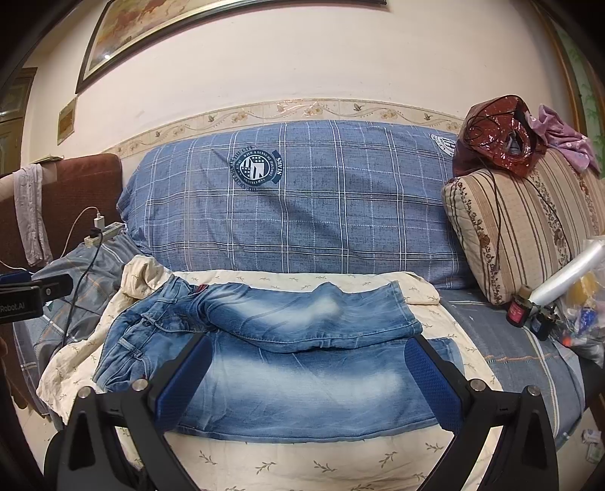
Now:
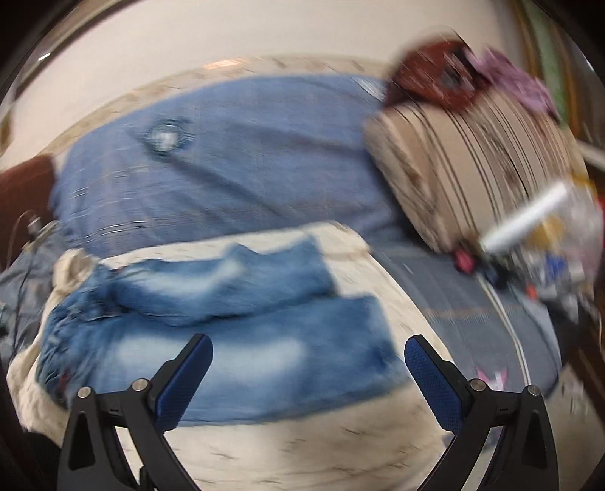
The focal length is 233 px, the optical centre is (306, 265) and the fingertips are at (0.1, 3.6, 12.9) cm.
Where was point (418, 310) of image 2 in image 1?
[479, 353]
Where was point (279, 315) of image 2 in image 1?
[372, 350]
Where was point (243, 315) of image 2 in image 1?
[341, 348]
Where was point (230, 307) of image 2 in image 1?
[330, 340]
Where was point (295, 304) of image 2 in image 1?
[388, 342]
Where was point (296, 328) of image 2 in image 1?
[391, 363]
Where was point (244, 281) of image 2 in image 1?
[339, 318]
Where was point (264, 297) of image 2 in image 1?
[359, 334]
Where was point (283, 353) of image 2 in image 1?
[382, 384]
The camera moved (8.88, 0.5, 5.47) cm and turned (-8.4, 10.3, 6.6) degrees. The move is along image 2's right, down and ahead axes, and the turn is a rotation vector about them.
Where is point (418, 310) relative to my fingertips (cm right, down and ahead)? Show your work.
In image 1: (479, 353)
Lens distortion: too large to triangulate
Depth ≈ 31.7 cm
Right of the camera ≈ 16.7 cm
Down from the camera ≈ 6.7 cm
From the fingertips = (right, down, depth) − fingertips = (16.7, 6.7, 31.7) − (0.1, 3.6, 12.9) = (16.6, 3.1, 18.8) cm
Would closing now pinch that exact spot? no
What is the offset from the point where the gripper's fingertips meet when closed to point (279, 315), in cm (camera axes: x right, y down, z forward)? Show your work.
In image 1: (372, 350)
Lens distortion: too large to triangulate
Depth ≈ 30.1 cm
Right of the camera = (x − centre x) × depth ÷ focal length = (279 − 306) × 30.1 ÷ 233 = -3.5 cm
Down from the camera = (y − centre y) × depth ÷ focal length = (315 − 265) × 30.1 ÷ 233 = 6.5 cm
From the fingertips = (right, down, depth) − fingertips = (-3.5, 6.5, 30.1) − (0.1, 3.6, 12.9) = (-3.6, 2.9, 17.2) cm
Would closing now pinch that exact spot? no
